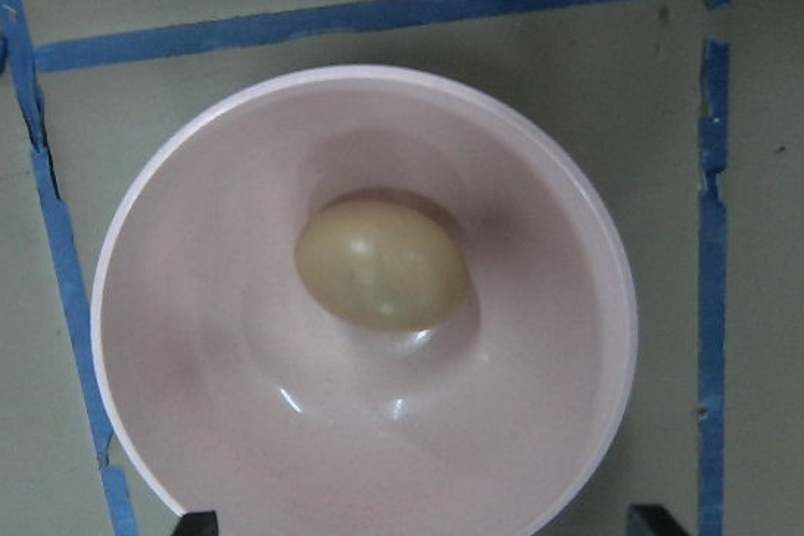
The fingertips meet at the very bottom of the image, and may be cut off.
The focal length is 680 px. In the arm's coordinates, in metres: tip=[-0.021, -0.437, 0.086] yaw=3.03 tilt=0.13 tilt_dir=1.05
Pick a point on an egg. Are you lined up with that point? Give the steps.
Egg: pixel (379, 262)
Where the gripper would land: (411, 395)
Offset right in the picture ≈ -0.011 m
Offset up in the picture ≈ 0.052 m
Picture right, in the arm's axes = (cos(yaw), sin(yaw)) = (cos(3.03), sin(3.03)) = (-0.994, 0.111)
Picture up, in the arm's axes = (-sin(yaw), cos(yaw)) = (-0.111, -0.994)
Move = offset right × picture right + offset up × picture up = -0.011 × (-0.994, 0.111) + 0.052 × (-0.111, -0.994) = (0.005, -0.053) m
Goal = tip + move = (-0.021, -0.437) + (0.005, -0.053) = (-0.016, -0.490) m
Distance to move = √(0.005² + (-0.053)²) = 0.053 m
Lined up (within 0.02 m)? 0.053 ≥ 0.02, so no
